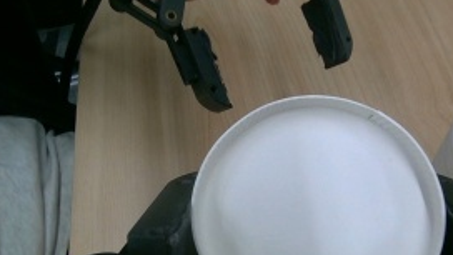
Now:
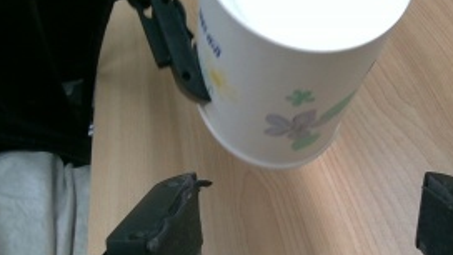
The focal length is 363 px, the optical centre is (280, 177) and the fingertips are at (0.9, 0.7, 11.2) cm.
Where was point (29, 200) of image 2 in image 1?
[17, 170]
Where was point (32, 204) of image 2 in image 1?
[21, 174]
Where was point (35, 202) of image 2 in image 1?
[24, 172]
